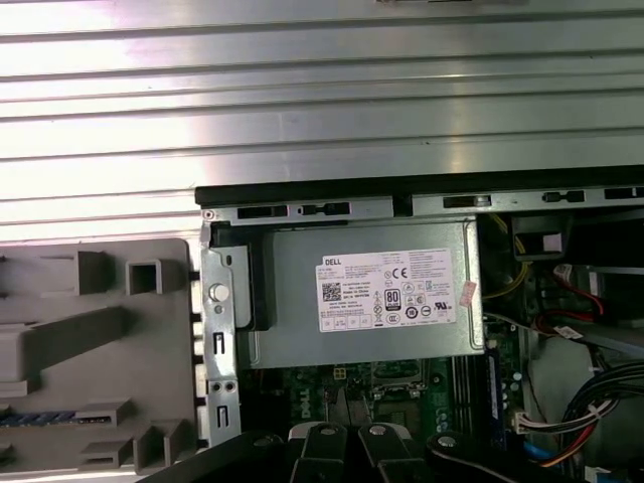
Input: Which one's further back, the power supply or the holder block? Use a full sentence.
Output: Of the power supply and the holder block, the camera is farther from the holder block.
Input: Grasp planning: width of the power supply (cm)? Use a full sentence.
Output: Width-wise, the power supply comes in at 7.8 cm.
Input: Distance between the power supply seen at (367, 301) and the holder block seen at (91, 342) please
(Unit: cm) Use a full sentence.
Output: The 3D distance between the power supply and the holder block comes to 23.8 cm.
Input: How long is the power supply, as best you can tell (cm)? Use a full sentence.
Output: The longest visible dimension of the power supply is 11.3 cm.
